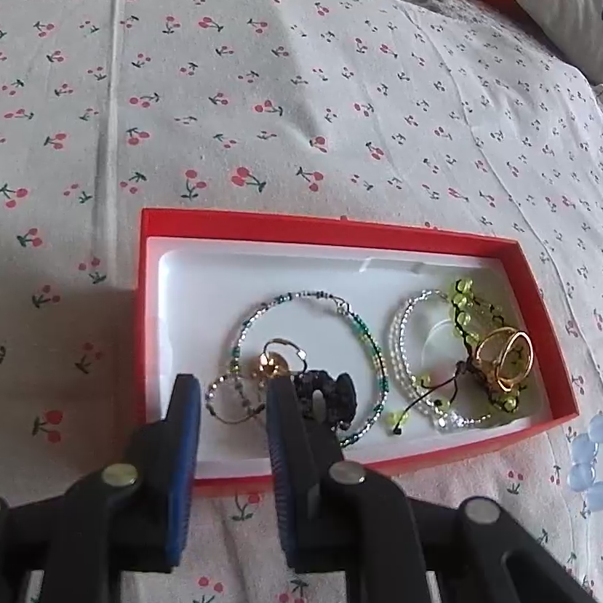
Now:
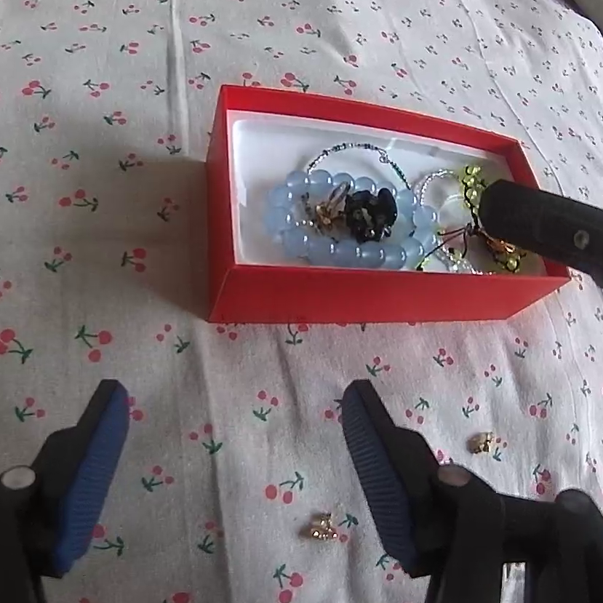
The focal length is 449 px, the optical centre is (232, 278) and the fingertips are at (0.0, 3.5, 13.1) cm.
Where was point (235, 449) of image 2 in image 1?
out of view
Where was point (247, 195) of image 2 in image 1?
[173, 357]
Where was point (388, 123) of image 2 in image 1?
[358, 238]
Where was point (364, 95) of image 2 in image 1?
[332, 192]
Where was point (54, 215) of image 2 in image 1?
out of view
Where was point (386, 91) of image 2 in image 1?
[359, 181]
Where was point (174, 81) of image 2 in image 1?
[103, 183]
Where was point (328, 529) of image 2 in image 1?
out of view
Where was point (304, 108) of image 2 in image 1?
[250, 228]
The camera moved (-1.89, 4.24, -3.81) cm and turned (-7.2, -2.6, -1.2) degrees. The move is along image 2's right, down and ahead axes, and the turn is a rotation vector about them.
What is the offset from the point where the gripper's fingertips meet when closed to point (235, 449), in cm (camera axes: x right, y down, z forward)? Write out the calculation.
In image 1: out of view, so can't triangulate
Estimated depth: about 17.1 cm
Right of the camera: about 0.1 cm
Down from the camera: about 6.9 cm
Offset = (right, down, depth) - fingertips = (0.1, 6.9, 17.1) - (0.0, 3.5, 13.1) = (0.1, 3.4, 4.0) cm
Would the fingertips close on that exact spot? no
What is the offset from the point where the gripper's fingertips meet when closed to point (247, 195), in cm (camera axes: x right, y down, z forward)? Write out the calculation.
In image 1: (173, 357)
Lens distortion: small
Corrected for the turn = (173, 357) rotated by (7.2, 2.6, 1.2) degrees = (193, 299)
Disparity in y = 299 - 195 = 104 px
Pixels from centre = 299 - 278 = 21 px
Depth = (focal length * move down - pixels from centre * move ahead) / disparity = (449 * 4.24 - 21 * (-3.81)) / 104 = (1903.76 - (-80.01)) / 104 = 1983.77 / 104 = 19.1 cm
Right of the camera = (x - centre x) * depth / focal length = (247 - 232) * 19.1 / 449 = 0.6 cm
Down from the camera = (y - centre y) * depth / focal length = (195 - 278) * 19.1 / 449 = -3.5 cm
Offset = (right, down, depth) - fingertips = (0.6, -3.5, 19.1) - (0.0, 3.5, 13.1) = (0.6, -7.0, 6.0) cm
Would the fingertips close on that exact spot? no
